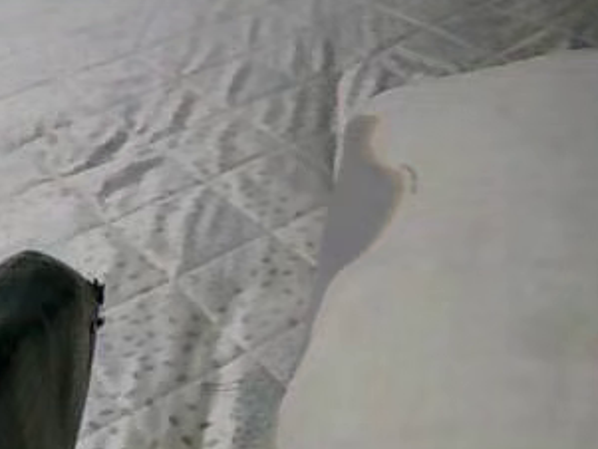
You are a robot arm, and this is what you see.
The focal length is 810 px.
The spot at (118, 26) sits 102.1 cm from the camera.
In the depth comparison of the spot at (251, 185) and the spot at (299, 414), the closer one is the spot at (299, 414).
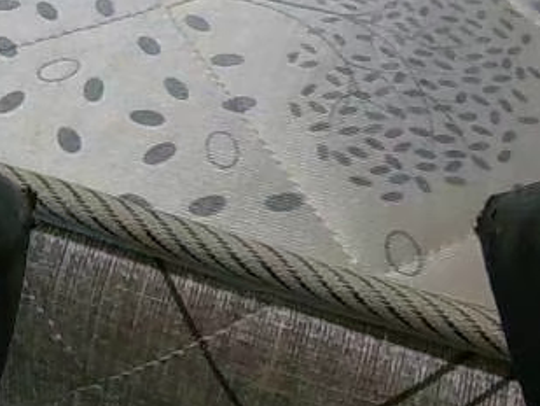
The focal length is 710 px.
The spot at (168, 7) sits 20.5 cm from the camera.
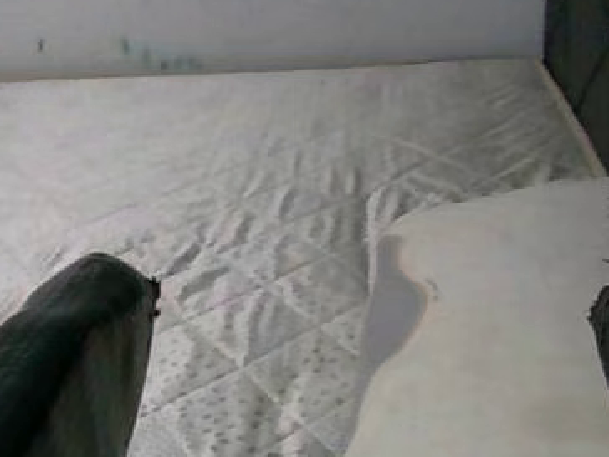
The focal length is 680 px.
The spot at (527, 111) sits 110.9 cm from the camera.
